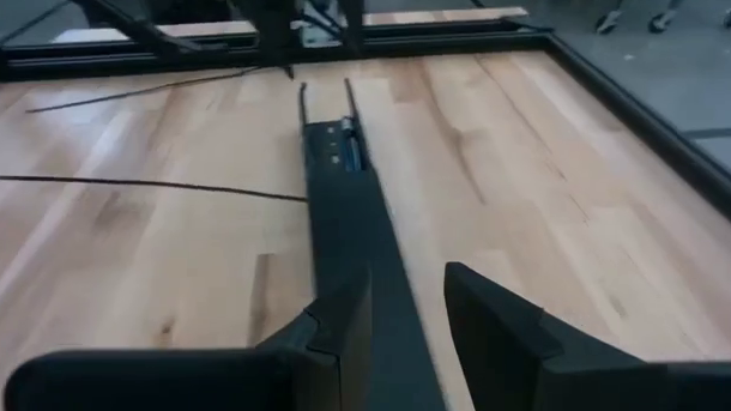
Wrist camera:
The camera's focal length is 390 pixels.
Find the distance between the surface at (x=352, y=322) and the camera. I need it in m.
0.069 meters
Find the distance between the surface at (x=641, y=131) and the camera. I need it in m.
0.396 meters
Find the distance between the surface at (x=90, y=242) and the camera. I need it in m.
0.327 meters
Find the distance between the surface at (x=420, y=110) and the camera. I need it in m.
0.473 meters
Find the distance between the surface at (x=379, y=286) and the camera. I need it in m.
0.249 meters
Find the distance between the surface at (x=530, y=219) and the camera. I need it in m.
0.314 meters
